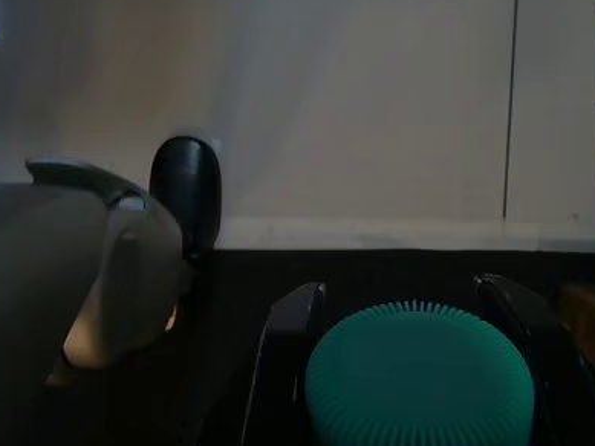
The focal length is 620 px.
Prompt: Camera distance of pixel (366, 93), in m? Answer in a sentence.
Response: Along the camera's viewing axis, pixel (366, 93) is 0.624 m out.

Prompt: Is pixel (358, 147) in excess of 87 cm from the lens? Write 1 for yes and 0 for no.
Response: 0

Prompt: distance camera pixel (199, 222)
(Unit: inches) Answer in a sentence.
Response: Relative to the camera, pixel (199, 222) sits at a depth of 24.5 in.

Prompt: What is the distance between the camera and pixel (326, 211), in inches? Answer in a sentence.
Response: Pixel (326, 211) lies at roughly 25.3 in from the camera.

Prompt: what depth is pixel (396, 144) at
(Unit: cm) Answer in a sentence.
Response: The camera is separated from pixel (396, 144) by 63.3 cm.

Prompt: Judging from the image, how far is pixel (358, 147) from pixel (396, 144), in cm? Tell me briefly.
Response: Straight-line distance, pixel (358, 147) to pixel (396, 144): 4.0 cm.

